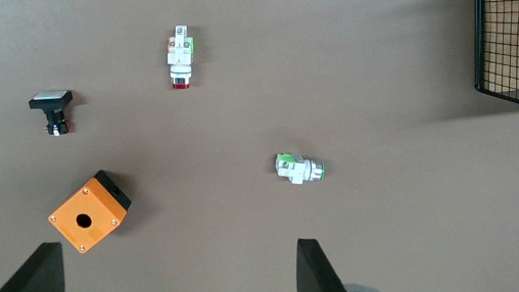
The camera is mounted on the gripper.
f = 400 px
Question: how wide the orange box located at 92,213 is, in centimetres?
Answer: 9.6 cm.

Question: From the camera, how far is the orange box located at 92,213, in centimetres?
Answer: 54.0 cm.

